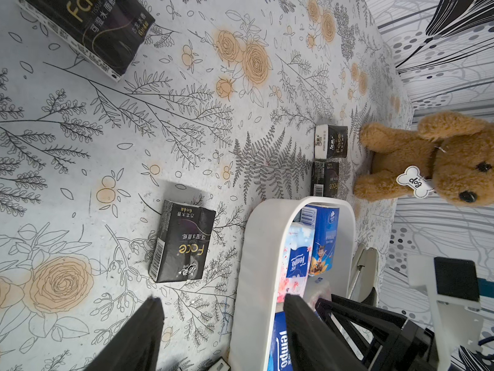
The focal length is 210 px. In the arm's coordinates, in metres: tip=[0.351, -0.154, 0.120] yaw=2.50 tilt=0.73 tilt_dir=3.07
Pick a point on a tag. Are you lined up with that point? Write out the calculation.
Tag: at (413, 180)
Where the gripper would land, going straight down: (143, 238)
Gap right in the image ≈ 0.439 m
Gap up in the image ≈ 0.034 m
Image right, in the arm's axes = (cos(yaw), sin(yaw)) = (cos(2.50), sin(2.50)) = (-0.801, 0.598)
Image up, in the arm's axes = (-sin(yaw), cos(yaw)) = (-0.598, -0.801)
Move = gap right × image right + gap up × image up = 0.439 × (-0.801, 0.598) + 0.034 × (-0.598, -0.801) = (-0.372, 0.235) m
Goal = tip + move = (0.351, -0.154) + (-0.372, 0.235) = (-0.021, 0.081) m
Length of the move = √((-0.372)² + 0.235²) = 0.440 m
Lined up (within 0.02 m)? 0.440 ≥ 0.02, so no
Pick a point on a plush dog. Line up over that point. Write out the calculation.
Plush dog: at (449, 151)
Where the gripper would land, going straight down: (143, 238)
Gap right in the image ≈ 0.429 m
Gap up in the image ≈ 0.079 m
Image right, in the arm's axes = (cos(yaw), sin(yaw)) = (cos(2.50), sin(2.50)) = (-0.801, 0.598)
Image up, in the arm's axes = (-sin(yaw), cos(yaw)) = (-0.598, -0.801)
Move = gap right × image right + gap up × image up = 0.429 × (-0.801, 0.598) + 0.079 × (-0.598, -0.801) = (-0.391, 0.193) m
Goal = tip + move = (0.351, -0.154) + (-0.391, 0.193) = (-0.040, 0.039) m
Length of the move = √((-0.391)² + 0.193²) = 0.436 m
Lined up to begin with (within 0.02 m)? 0.436 ≥ 0.02, so no
